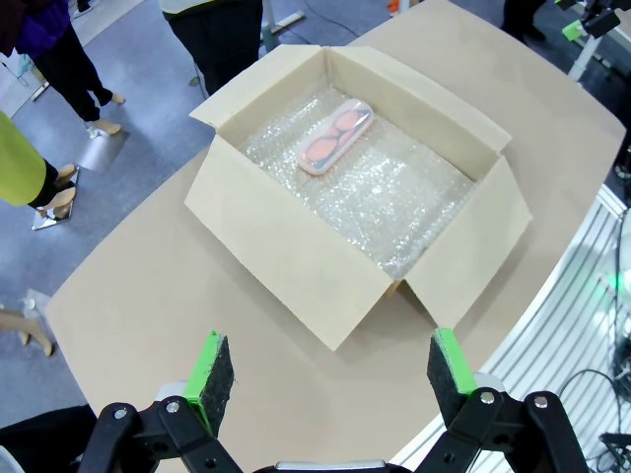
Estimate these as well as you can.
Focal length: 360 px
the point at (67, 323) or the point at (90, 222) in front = The point at (67, 323).
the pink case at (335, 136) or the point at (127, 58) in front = The pink case at (335, 136).
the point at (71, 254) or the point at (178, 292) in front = The point at (178, 292).
